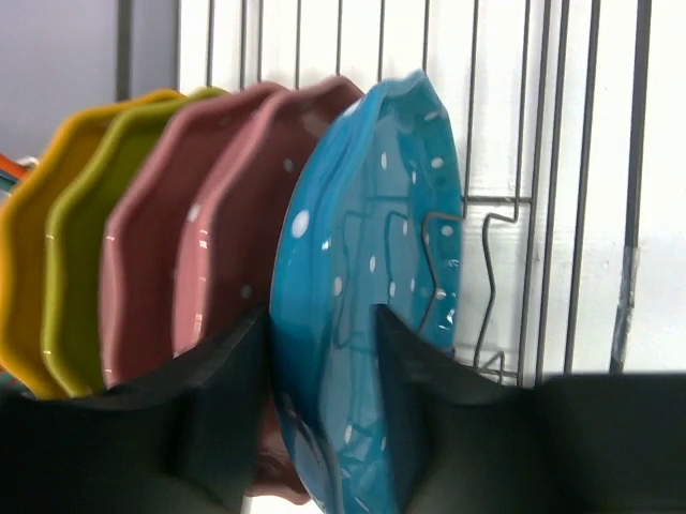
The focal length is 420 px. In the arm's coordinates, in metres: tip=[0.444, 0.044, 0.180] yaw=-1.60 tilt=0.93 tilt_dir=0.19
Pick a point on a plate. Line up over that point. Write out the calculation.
Plate: pixel (325, 320)
Going straight down, the gripper lands at: (323, 311)
Error right in the image: about 0.011 m
Error up in the image: about 0.000 m
Image right, in the arm's axes = (cos(yaw), sin(yaw)) = (cos(-1.60), sin(-1.60)) = (-0.029, -1.000)
Image up, in the arm's axes = (-sin(yaw), cos(yaw)) = (1.000, -0.029)
Move = error right * image right + error up * image up = 0.011 * (-0.029, -1.000) + 0.000 * (1.000, -0.029) = (0.000, -0.011) m
New position = tip + move = (0.444, 0.044) + (0.000, -0.011) = (0.444, 0.033) m
Distance to move = sqrt(0.000^2 + (-0.011)^2) = 0.011 m
Already lined up (within 0.02 m)? 0.011 < 0.02, so yes
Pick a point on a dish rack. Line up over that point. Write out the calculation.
Dish rack: pixel (516, 198)
Going straight down, the gripper lands at: (323, 311)
Error right in the image: about 0.081 m
Error up in the image: about 0.062 m
Image right, in the arm's axes = (cos(yaw), sin(yaw)) = (cos(-1.60), sin(-1.60)) = (-0.029, -1.000)
Image up, in the arm's axes = (-sin(yaw), cos(yaw)) = (1.000, -0.029)
Move = error right * image right + error up * image up = 0.081 * (-0.029, -1.000) + 0.062 * (1.000, -0.029) = (0.060, -0.083) m
New position = tip + move = (0.444, 0.044) + (0.060, -0.083) = (0.504, -0.039) m
Distance to move = sqrt(0.060^2 + (-0.083)^2) = 0.102 m
Already lined up (within 0.02 m)? 0.102 >= 0.02, so no
